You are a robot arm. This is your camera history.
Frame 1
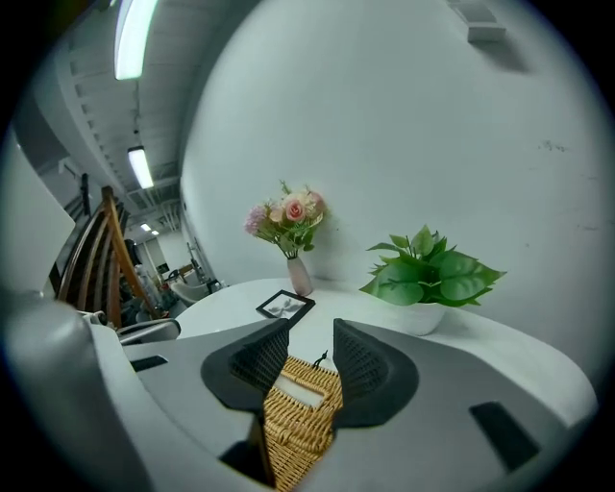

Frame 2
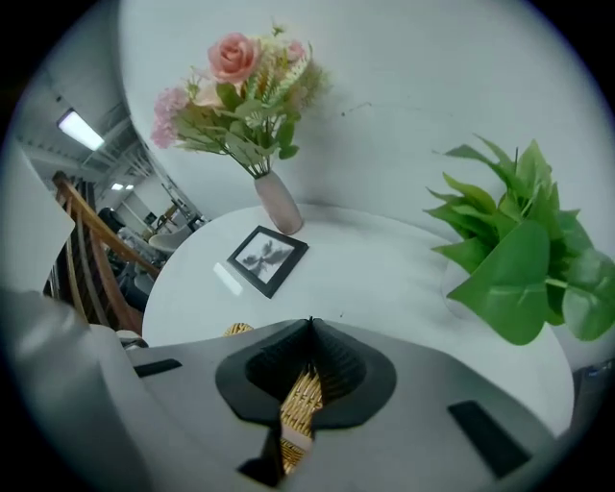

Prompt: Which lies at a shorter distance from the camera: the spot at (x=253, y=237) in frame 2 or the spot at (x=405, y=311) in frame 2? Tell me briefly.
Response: Closer: the spot at (x=405, y=311) in frame 2

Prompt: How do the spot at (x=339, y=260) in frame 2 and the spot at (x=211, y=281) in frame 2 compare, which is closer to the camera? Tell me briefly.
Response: I'd say the spot at (x=339, y=260) in frame 2.

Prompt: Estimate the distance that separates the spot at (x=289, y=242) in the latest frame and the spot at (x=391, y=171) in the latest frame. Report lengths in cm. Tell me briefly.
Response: The distance is about 21.2 cm.

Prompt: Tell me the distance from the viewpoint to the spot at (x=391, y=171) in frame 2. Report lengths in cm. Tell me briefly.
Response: About 18.4 cm.

